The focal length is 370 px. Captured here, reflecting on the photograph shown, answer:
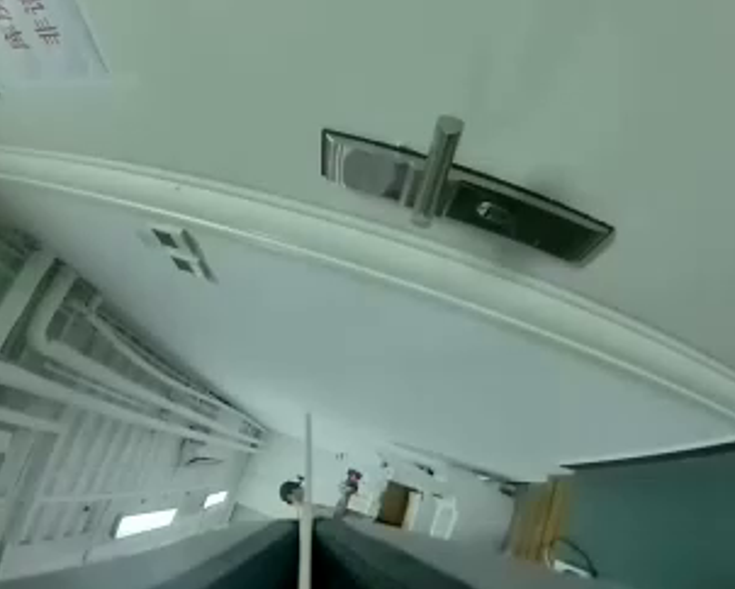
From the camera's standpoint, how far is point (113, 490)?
72.69 inches

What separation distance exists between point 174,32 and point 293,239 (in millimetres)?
301

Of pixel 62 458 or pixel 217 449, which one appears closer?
pixel 62 458

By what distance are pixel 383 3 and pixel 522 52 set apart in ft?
0.329

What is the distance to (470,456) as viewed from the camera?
1.759 m

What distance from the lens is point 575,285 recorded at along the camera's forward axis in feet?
1.431

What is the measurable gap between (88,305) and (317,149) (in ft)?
4.423

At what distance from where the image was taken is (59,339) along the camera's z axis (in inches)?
44.10

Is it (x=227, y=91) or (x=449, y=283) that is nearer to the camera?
(x=227, y=91)

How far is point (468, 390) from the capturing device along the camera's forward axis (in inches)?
36.05

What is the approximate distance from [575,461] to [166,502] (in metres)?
3.157

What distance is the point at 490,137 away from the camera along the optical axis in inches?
12.13

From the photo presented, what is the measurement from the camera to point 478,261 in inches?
18.32

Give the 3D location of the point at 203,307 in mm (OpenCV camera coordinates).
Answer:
(-469, 32, 989)

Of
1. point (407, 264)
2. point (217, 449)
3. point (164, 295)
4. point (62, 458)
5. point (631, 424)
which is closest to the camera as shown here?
point (407, 264)

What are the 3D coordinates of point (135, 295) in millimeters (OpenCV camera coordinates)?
(-794, -12, 1116)

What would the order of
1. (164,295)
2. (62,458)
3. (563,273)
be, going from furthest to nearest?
(62,458), (164,295), (563,273)

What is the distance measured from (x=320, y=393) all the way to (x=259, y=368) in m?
0.287

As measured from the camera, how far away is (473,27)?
231mm

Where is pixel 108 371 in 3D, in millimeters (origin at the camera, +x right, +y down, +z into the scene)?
(-1213, 339, 1444)

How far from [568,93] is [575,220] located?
0.439 feet

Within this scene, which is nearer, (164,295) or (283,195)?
(283,195)

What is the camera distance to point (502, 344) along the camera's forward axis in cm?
64.1
